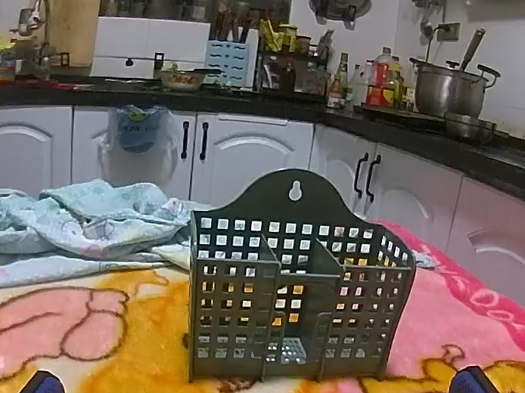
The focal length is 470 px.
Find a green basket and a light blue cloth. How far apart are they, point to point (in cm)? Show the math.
Green basket: pixel (297, 287), depth ≈ 37.5 cm
Light blue cloth: pixel (79, 230), depth ≈ 58.7 cm
Offset in the image plane ≈ 26.9 cm
Depth offset = 58.7 − 37.5 = 21.2 cm
Straight-line distance = √(offset in the image plane² + depth offset²) = √(26.9² + 21.2²) = 34.2 cm
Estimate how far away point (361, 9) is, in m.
1.937
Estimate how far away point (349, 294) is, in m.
0.358
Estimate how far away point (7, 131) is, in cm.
135.5
